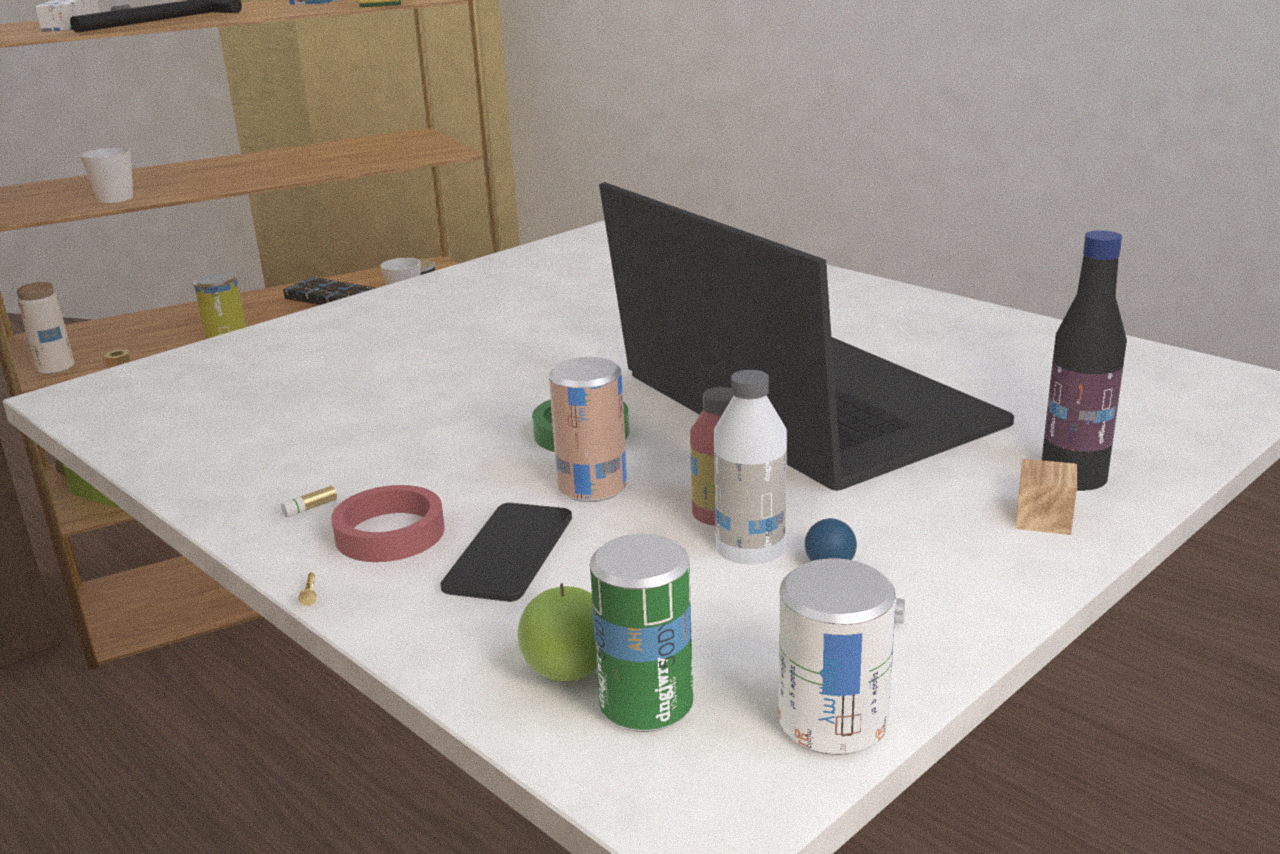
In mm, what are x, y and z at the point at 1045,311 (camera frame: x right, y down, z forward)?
(1026, -292, 3066)

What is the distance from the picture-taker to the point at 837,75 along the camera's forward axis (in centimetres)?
297.5

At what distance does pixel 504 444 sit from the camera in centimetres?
124.3

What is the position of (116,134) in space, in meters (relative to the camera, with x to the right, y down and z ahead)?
(-1.589, -0.888, 3.676)

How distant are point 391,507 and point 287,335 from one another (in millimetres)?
536

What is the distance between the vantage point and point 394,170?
2.16 metres

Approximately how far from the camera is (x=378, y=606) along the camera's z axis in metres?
0.98

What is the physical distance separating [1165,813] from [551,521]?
1.21 meters

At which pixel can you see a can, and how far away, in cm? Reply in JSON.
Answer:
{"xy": [835, 655], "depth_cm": 75.8}

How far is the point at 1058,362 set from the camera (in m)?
1.07

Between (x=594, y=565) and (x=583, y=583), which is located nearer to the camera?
(x=594, y=565)

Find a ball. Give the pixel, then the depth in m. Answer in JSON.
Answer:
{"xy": [830, 540], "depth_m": 0.975}

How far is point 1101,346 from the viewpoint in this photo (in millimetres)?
1045

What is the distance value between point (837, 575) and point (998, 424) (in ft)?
1.62

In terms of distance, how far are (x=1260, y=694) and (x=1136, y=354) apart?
3.112 feet

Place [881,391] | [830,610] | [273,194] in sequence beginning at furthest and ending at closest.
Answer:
[273,194]
[881,391]
[830,610]

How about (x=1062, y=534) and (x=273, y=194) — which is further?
(x=273, y=194)

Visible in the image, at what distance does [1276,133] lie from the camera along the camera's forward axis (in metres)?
2.74

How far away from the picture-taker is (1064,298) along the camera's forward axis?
303.8cm
